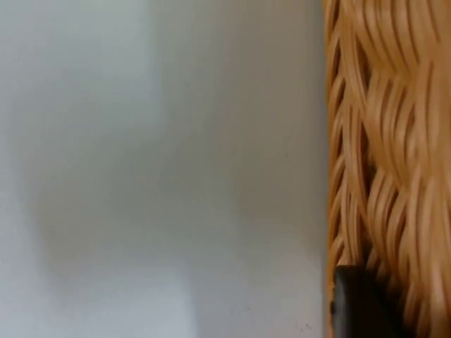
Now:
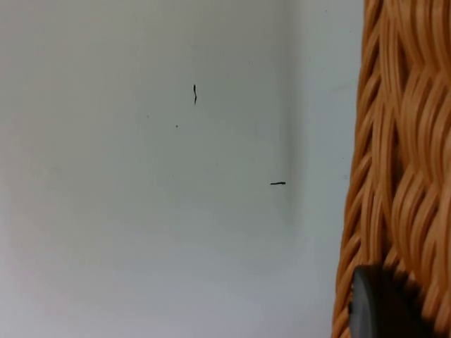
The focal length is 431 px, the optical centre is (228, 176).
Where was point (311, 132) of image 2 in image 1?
out of view
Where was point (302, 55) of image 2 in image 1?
out of view
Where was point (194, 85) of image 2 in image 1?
out of view
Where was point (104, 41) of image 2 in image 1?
out of view
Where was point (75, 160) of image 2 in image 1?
out of view
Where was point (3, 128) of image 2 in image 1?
out of view
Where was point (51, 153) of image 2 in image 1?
out of view
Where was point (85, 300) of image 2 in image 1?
out of view
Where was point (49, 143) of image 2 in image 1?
out of view
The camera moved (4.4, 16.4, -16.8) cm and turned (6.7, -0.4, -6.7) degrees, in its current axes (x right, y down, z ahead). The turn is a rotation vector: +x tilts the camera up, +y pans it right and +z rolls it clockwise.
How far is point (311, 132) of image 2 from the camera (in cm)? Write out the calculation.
In image 1: out of view, so can't triangulate
Depth ~ 35.6 cm
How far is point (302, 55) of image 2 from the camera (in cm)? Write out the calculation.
In image 1: out of view, so can't triangulate
Depth ~ 34.1 cm
